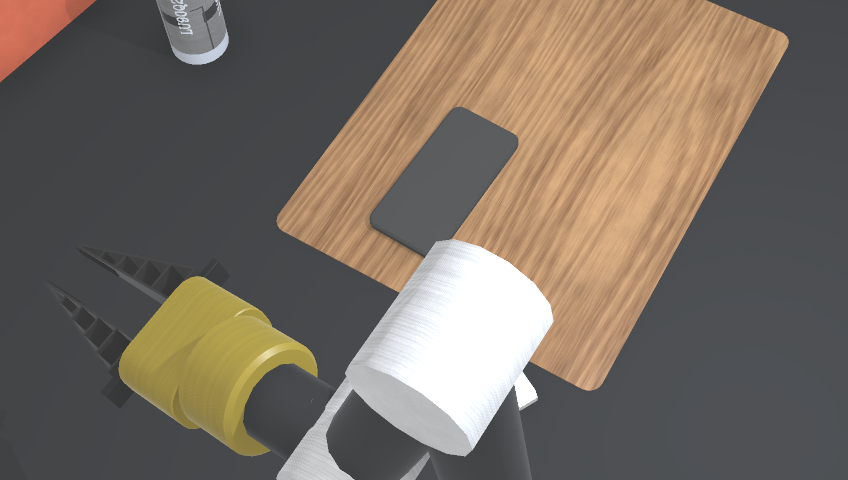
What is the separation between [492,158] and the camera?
3.310 ft

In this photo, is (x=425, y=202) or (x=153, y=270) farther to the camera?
(x=425, y=202)

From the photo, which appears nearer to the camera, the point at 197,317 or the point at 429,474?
the point at 197,317

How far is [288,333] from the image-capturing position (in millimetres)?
943

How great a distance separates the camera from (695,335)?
3.076ft

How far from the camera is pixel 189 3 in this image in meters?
0.999

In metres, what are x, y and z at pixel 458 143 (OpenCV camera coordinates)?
(0.030, -0.084, 1.017)

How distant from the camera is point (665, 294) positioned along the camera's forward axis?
0.955 m

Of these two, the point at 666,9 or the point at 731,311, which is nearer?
the point at 731,311

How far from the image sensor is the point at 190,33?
1.033 meters

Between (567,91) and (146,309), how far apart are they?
415 mm

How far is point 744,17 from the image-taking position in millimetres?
1089

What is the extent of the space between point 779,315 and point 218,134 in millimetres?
502

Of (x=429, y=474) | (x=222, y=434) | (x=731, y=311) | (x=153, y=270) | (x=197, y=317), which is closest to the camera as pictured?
(x=222, y=434)

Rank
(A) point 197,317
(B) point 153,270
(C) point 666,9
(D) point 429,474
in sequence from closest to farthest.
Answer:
(A) point 197,317
(B) point 153,270
(D) point 429,474
(C) point 666,9

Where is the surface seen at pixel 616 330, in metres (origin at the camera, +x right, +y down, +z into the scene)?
(0.155, 0.073, 0.939)

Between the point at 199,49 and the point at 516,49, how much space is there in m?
0.288

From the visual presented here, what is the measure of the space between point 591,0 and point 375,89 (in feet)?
0.739

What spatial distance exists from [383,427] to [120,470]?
41.4 centimetres

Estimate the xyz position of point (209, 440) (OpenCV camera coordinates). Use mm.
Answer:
(-165, 155, 901)

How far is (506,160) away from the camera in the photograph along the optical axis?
3.312 ft

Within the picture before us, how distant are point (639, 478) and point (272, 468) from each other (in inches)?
10.95

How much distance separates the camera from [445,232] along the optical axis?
3.198ft
